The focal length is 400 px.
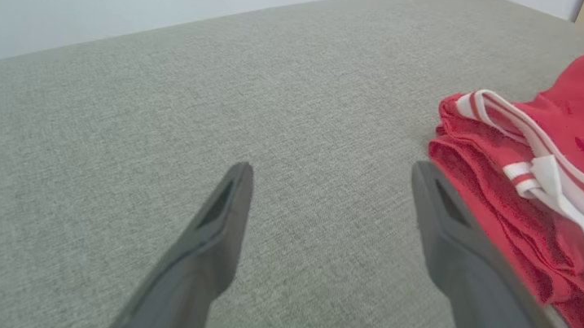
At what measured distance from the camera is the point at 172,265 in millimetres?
75

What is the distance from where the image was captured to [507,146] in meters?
0.20

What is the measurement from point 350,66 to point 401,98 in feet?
0.18

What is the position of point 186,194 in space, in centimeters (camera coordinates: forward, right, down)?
(19.2, -5.0, 1.4)

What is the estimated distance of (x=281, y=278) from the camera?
0.16 m

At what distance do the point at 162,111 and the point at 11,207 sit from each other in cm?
9.2

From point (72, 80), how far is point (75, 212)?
13.4cm

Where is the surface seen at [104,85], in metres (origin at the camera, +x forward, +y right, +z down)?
(0.270, -0.124, -0.053)

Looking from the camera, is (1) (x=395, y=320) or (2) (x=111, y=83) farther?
(2) (x=111, y=83)

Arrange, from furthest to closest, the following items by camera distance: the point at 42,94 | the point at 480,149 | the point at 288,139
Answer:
the point at 42,94 → the point at 288,139 → the point at 480,149

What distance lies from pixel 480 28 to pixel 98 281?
400mm

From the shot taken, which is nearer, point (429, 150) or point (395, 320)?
point (395, 320)

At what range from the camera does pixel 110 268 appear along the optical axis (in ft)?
0.53

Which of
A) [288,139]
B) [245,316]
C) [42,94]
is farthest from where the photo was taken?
[42,94]

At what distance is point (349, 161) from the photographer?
0.703ft

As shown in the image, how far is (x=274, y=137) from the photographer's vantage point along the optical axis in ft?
0.75

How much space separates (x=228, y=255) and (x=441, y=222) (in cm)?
4.7

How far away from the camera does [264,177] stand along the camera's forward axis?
8.00 inches

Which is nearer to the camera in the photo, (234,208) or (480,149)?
(234,208)

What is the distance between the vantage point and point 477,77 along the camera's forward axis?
0.29 m

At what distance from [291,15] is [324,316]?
0.33 meters

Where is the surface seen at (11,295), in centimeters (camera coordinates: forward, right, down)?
(15.1, -10.4, 4.9)

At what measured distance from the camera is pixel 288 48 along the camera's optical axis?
0.32 meters
